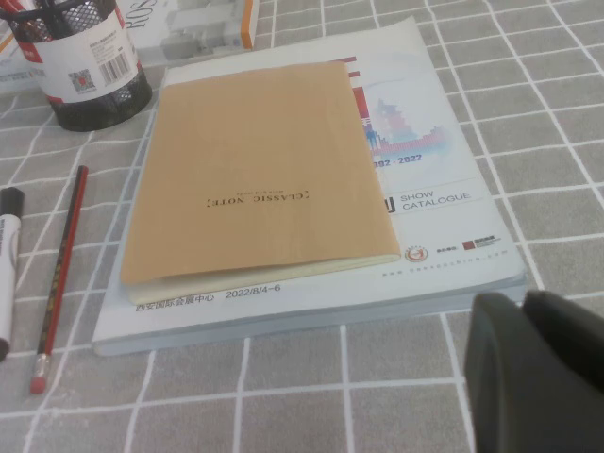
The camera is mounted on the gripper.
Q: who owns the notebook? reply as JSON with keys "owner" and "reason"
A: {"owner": null, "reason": "can't tell ownership from the photo"}
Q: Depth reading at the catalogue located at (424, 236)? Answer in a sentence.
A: The picture puts the catalogue located at (424, 236) at a depth of 0.296 meters.
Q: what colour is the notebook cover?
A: light brown
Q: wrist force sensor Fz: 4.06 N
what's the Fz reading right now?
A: 4.06 N
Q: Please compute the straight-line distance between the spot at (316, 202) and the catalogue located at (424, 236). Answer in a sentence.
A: The distance separating the spot at (316, 202) and the catalogue located at (424, 236) is roughly 0.061 meters.
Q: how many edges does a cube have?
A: 12
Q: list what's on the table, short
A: notebook, show catalogue, dark red pencil, marker, pen cup, boxy printed item at the back
